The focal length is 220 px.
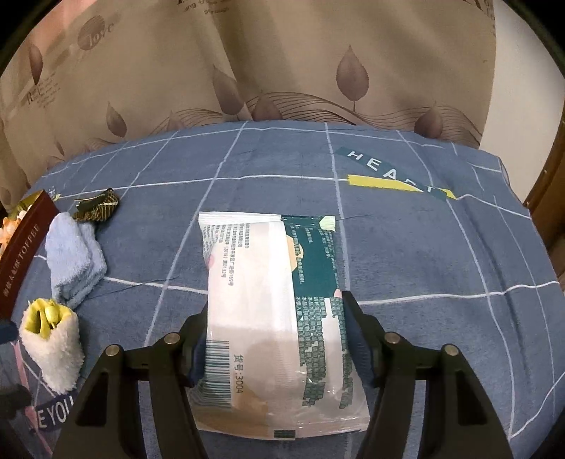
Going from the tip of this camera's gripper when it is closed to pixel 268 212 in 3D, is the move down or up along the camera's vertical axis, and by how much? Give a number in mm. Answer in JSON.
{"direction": "up", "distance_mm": 59}

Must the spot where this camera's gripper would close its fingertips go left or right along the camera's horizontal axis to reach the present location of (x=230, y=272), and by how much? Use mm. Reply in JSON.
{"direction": "left", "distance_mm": 25}

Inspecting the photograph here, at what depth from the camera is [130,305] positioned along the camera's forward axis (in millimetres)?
123

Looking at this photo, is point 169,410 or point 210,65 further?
point 210,65

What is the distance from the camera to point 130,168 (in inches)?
9.86

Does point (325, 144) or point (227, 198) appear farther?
point (325, 144)

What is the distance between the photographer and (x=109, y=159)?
0.285 metres

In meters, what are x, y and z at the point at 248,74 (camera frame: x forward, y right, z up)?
(0.253, -0.049, 0.248)

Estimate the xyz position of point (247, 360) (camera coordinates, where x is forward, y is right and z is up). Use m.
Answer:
(0.078, -0.014, -0.049)

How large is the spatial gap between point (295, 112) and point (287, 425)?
0.369 metres

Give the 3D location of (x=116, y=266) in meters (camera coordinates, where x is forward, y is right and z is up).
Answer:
(0.145, -0.140, -0.022)

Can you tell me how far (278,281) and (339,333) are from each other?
1.45 inches

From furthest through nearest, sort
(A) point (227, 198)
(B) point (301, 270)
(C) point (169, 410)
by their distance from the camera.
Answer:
(A) point (227, 198), (B) point (301, 270), (C) point (169, 410)

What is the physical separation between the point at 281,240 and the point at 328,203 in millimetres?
82

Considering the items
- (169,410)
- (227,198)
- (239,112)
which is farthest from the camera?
(239,112)

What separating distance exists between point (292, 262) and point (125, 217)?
0.614 feet

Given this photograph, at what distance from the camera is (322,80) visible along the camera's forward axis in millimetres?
259

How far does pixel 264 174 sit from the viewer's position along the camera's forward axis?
0.209 meters

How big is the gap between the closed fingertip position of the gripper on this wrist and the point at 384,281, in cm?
6.8

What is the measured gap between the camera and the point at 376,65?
0.223 metres

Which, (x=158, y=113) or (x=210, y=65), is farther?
(x=158, y=113)

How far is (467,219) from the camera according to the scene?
6.52 inches

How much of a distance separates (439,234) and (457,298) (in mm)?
62

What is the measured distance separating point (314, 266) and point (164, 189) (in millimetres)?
186

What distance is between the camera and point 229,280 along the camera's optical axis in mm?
96

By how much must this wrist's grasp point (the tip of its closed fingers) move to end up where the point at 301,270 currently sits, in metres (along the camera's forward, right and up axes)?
(-0.023, 0.009, 0.021)

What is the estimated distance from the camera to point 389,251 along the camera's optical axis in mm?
147
